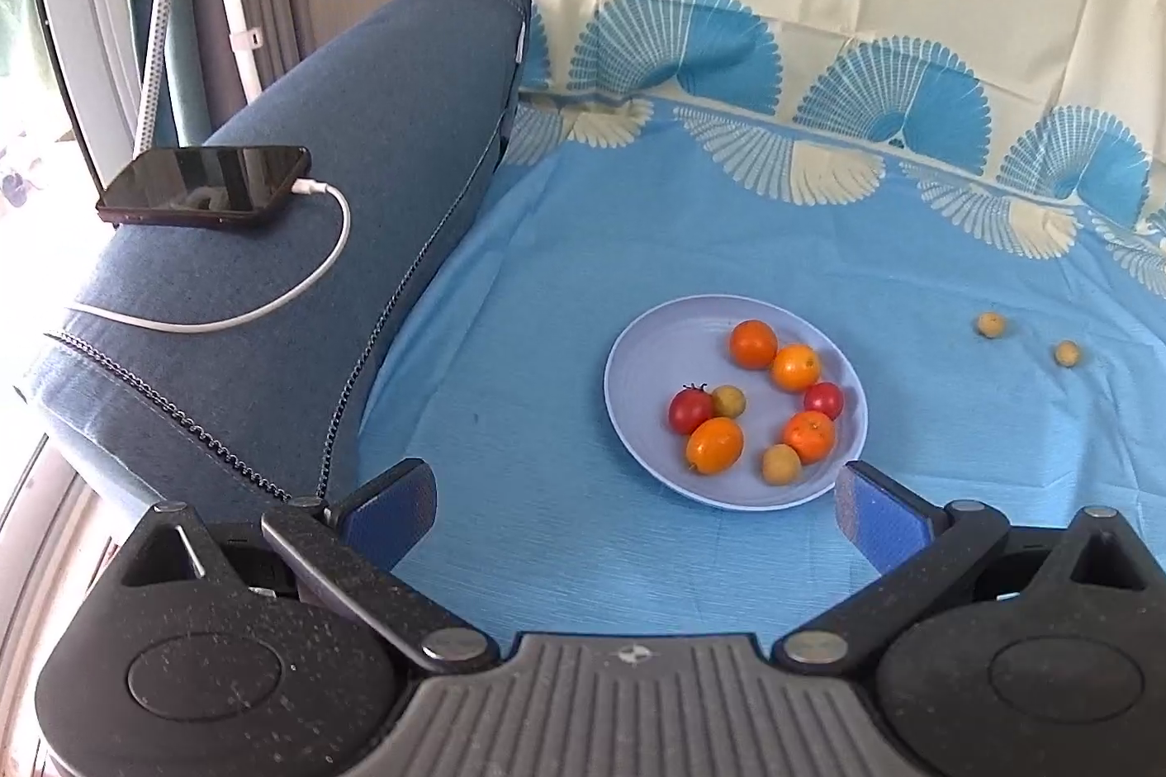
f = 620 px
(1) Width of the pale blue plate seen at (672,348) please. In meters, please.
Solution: 0.196 m
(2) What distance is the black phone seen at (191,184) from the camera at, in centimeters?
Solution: 31.1 cm
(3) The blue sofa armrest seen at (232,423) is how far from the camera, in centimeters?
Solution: 26.3 cm
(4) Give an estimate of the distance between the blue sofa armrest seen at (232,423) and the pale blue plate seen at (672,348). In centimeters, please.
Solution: 31.9 cm
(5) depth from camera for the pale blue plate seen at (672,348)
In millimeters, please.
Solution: 476 mm
